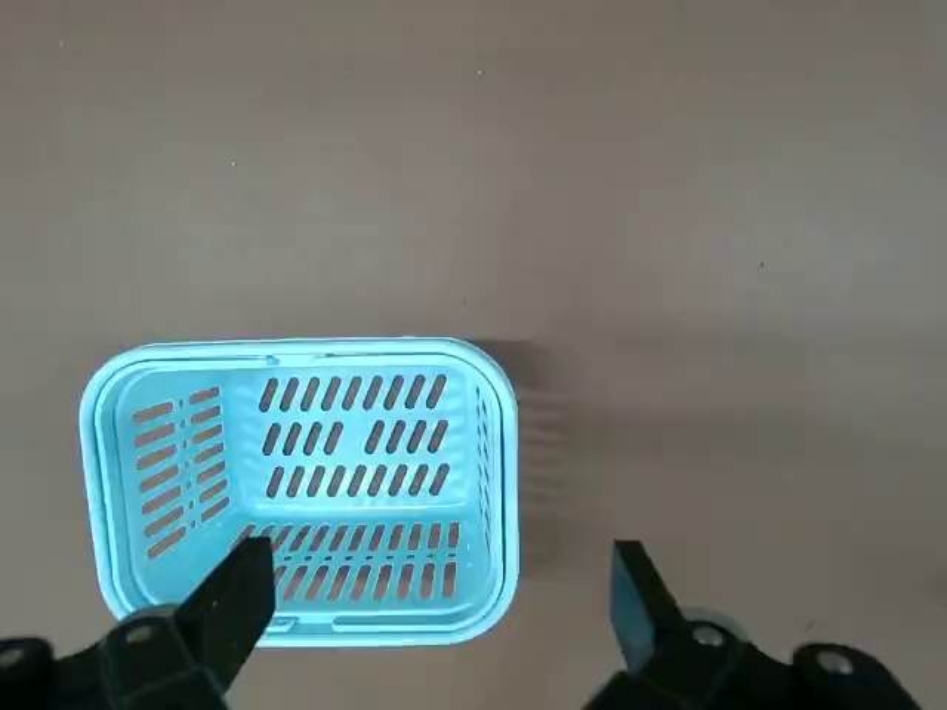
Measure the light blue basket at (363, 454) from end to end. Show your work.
Real span ≈ 32.3 cm
Edges: (87, 497), (515, 489)
Apparent span = √((515 - 87)² + (497 - 489)²) = 428 px
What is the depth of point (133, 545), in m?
0.453
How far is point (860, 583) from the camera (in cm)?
61.3
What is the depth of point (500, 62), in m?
0.550
